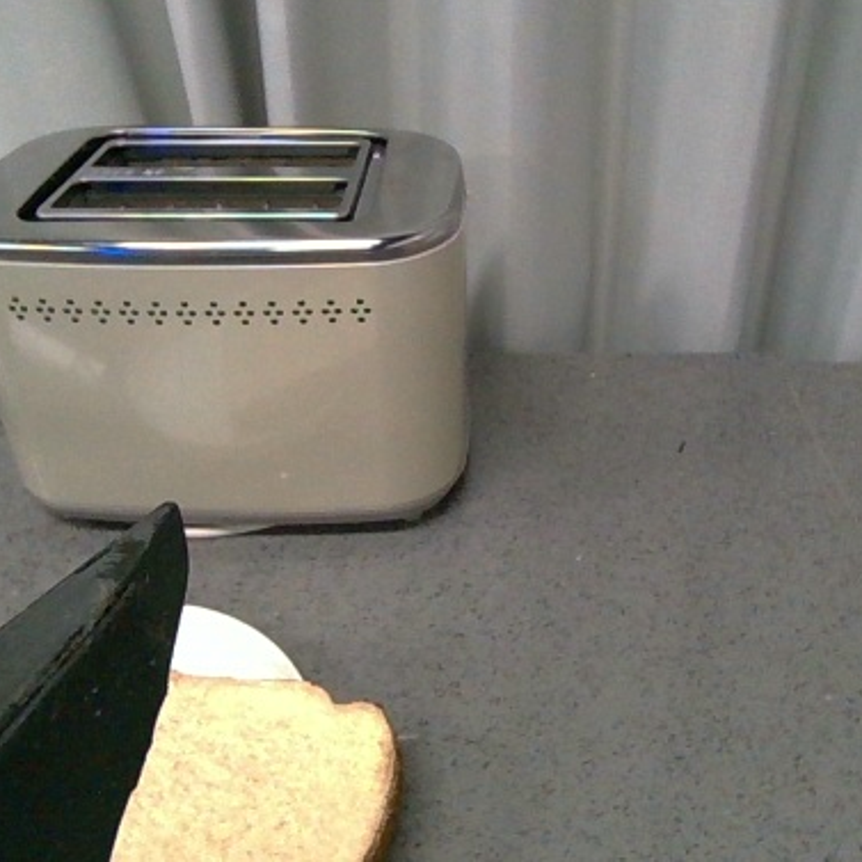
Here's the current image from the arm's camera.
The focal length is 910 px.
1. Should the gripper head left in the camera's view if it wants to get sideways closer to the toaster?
yes
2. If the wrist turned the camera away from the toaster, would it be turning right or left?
right
